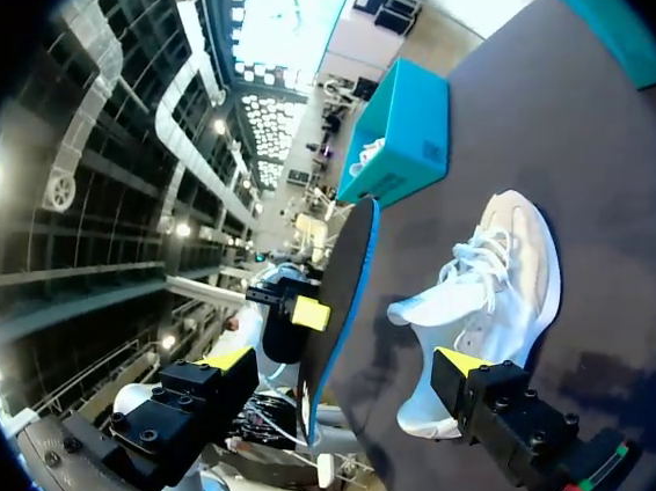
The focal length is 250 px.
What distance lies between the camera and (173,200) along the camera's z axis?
5635 millimetres

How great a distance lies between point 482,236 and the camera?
21.0 cm

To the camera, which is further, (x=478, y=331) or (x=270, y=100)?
(x=270, y=100)

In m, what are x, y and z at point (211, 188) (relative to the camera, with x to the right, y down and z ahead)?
(-3.822, -1.915, 7.211)

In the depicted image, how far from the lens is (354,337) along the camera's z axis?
27.94 inches

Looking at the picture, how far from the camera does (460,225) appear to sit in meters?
0.359

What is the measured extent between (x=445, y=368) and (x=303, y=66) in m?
1.985

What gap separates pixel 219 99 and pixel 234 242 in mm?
4794

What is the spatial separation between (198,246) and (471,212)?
332.49 inches

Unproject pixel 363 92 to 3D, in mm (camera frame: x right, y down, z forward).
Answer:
(749, -3604, 4845)

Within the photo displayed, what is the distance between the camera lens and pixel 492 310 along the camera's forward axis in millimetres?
161

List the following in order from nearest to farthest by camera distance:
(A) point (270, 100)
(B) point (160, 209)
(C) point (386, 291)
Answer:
(C) point (386, 291) < (B) point (160, 209) < (A) point (270, 100)

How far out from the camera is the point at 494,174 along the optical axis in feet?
0.974

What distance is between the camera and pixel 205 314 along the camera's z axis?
7601mm

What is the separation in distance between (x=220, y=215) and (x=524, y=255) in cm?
873.4

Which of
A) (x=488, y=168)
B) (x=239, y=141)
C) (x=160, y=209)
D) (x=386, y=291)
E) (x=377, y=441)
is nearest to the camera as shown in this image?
(x=488, y=168)

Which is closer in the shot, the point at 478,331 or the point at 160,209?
the point at 478,331

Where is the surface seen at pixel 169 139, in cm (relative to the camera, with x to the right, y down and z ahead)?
(-391.4, -265.7, 467.0)

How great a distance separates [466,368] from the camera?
73 mm

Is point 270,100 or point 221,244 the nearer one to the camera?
point 270,100

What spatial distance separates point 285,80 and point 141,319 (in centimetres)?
810.6

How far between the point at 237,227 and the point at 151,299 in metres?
3.850

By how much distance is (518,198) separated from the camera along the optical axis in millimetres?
197
